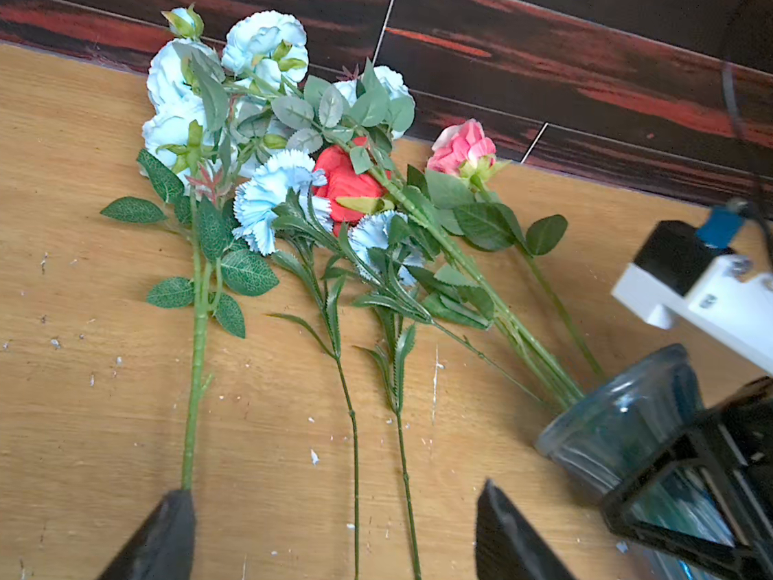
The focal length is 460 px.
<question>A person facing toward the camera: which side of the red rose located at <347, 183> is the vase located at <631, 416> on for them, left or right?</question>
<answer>Left</answer>
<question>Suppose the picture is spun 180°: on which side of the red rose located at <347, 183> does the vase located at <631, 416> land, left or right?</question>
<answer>Left</answer>
